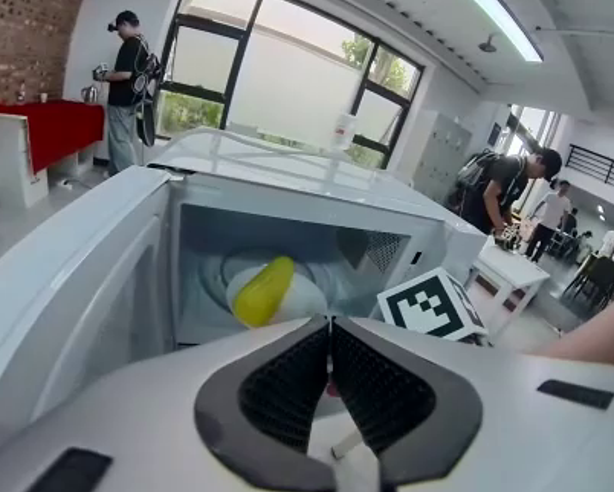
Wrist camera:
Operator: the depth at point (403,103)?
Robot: roughly 2.969 metres
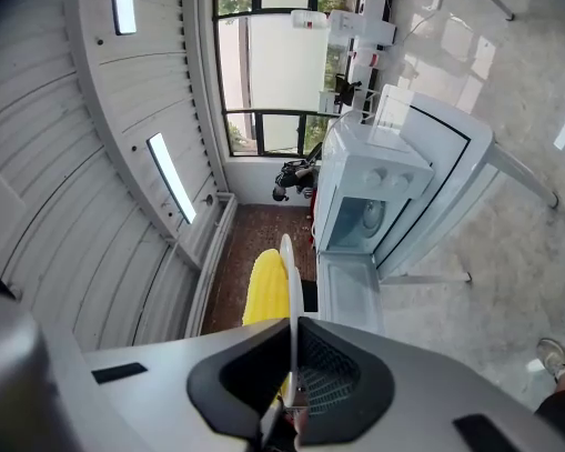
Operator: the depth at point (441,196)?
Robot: roughly 0.315 metres
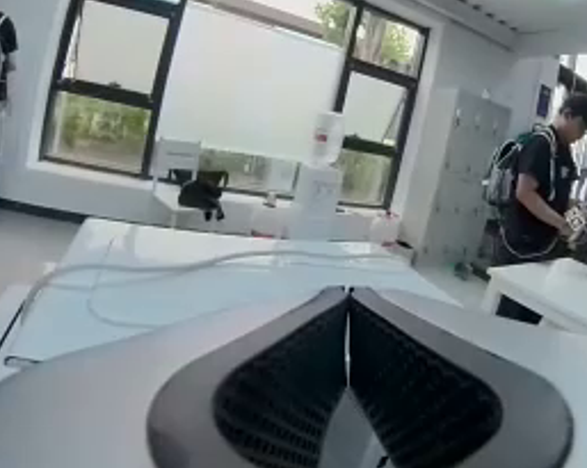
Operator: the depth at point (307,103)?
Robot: roughly 3.207 metres
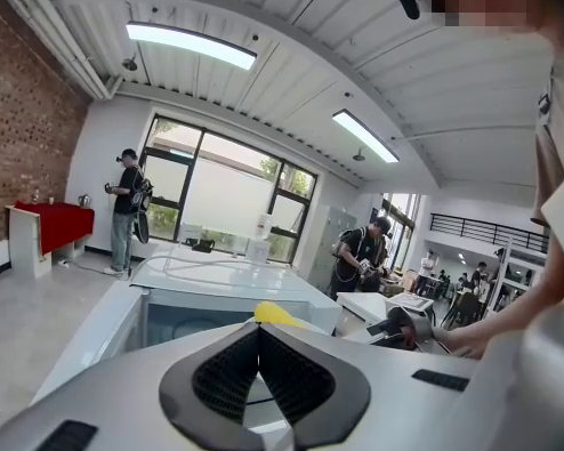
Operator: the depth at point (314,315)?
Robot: roughly 0.351 metres
